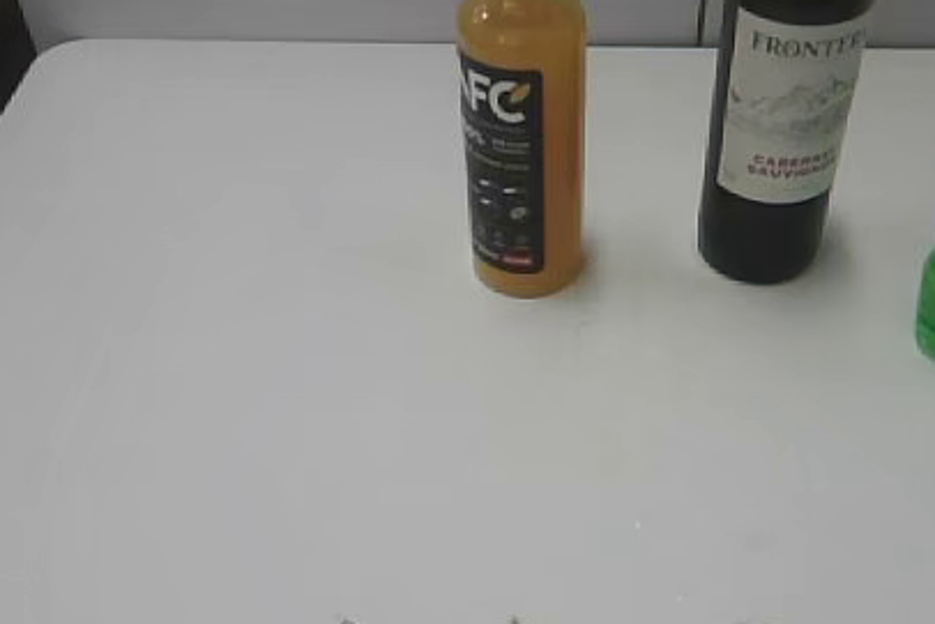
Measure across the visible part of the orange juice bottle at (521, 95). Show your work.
Real span ≈ 5.1 cm
Edge pixels: (461, 95), (583, 95)
Apparent span = 583 - 461 = 122 px
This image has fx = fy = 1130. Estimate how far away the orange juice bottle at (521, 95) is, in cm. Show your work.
Depth = focal length * real span / apparent span = 1130 * 5.1 / 122 = 47.2 cm
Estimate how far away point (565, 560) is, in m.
0.43
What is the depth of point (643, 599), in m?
0.42
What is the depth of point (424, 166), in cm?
60.2
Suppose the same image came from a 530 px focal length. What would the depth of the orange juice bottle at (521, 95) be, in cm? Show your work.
Depth = focal length * real span / apparent span = 530 * 5.1 / 122 = 22.2 cm
